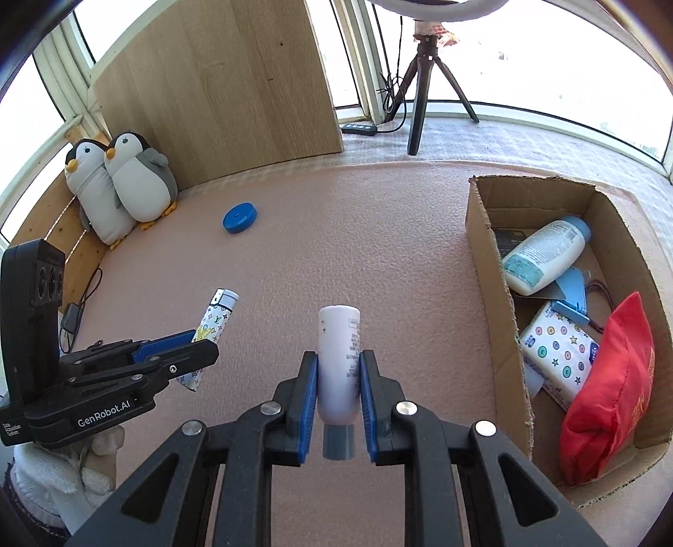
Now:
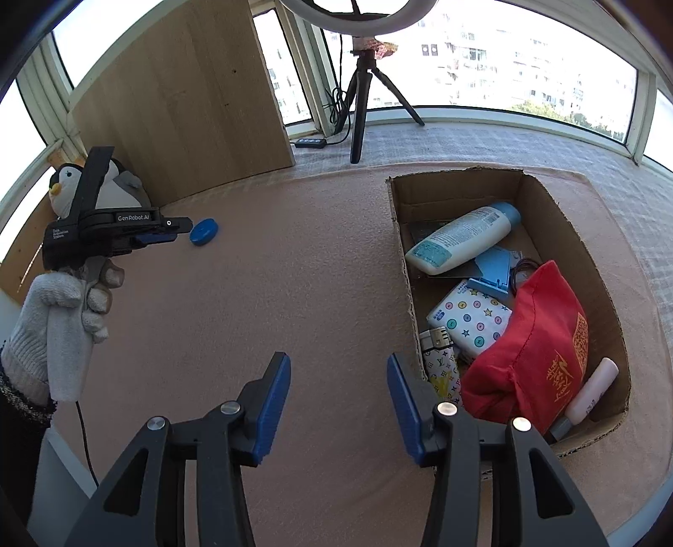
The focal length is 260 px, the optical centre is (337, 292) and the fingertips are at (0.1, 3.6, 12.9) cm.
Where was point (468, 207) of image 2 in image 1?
[543, 218]
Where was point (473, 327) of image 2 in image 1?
[561, 355]
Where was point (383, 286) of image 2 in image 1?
[460, 299]
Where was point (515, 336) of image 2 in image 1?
[615, 372]
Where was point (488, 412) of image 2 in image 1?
[583, 452]
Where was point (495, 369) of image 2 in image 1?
[602, 408]
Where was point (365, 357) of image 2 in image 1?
[443, 380]
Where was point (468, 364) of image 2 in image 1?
[550, 395]
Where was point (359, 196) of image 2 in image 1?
[424, 192]
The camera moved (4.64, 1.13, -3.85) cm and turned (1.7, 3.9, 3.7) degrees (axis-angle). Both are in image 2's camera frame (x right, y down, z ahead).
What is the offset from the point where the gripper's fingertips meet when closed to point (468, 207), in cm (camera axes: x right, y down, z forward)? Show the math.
Match in image 1: (543, 218)
Lens distortion: too large to triangulate
Estimated depth ~ 25.7 cm
Right of the camera ~ 14.9 cm
Down from the camera ~ -9.6 cm
Offset = (right, down, depth) - fingertips = (14.9, -9.6, 25.7) - (0.1, 3.6, 12.9) = (14.8, -13.2, 12.8) cm
Between the fingers? no
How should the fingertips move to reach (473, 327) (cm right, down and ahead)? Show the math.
Match in image 1: (561, 355)
Lens distortion: too large to triangulate
Estimated depth ~ 17.2 cm
Right of the camera ~ 10.0 cm
Down from the camera ~ 2.6 cm
Offset = (right, down, depth) - fingertips = (10.0, 2.6, 17.2) - (0.1, 3.6, 12.9) = (9.9, -1.0, 4.3) cm
Between the fingers? no
